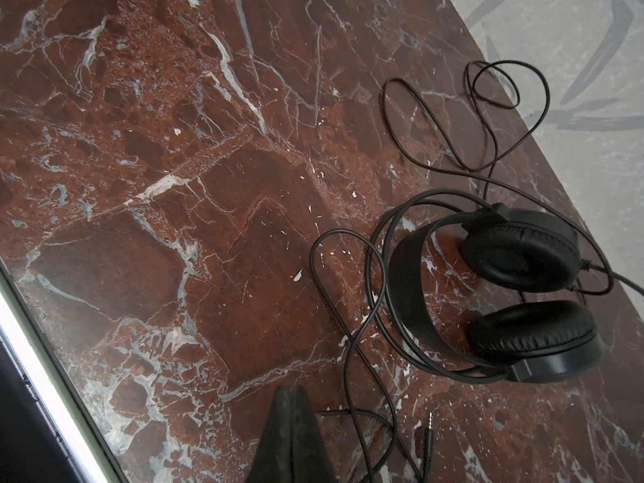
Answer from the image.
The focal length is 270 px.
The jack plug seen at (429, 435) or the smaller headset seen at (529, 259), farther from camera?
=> the smaller headset
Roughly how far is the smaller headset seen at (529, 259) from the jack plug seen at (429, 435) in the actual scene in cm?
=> roughly 20.5 cm
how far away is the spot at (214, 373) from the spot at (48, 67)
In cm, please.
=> roughly 26.7 cm
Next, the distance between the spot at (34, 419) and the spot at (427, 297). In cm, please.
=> roughly 35.4 cm
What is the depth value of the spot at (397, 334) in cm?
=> roughly 29.9 cm
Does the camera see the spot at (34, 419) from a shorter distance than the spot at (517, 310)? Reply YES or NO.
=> YES
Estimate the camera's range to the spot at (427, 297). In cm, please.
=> roughly 33.1 cm
